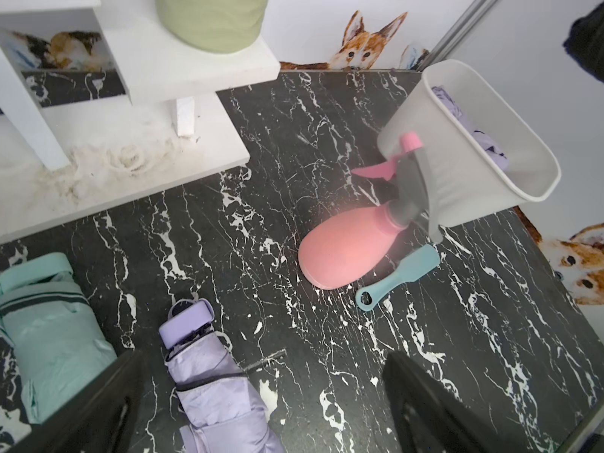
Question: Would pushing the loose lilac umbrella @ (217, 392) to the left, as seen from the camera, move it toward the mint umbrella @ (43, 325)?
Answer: Yes

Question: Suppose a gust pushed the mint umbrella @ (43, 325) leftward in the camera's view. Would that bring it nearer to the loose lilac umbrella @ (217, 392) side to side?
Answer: No

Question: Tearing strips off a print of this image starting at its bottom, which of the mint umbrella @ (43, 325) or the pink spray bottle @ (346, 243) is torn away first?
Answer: The mint umbrella

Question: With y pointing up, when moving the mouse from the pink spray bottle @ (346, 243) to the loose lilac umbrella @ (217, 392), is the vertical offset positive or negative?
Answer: Negative

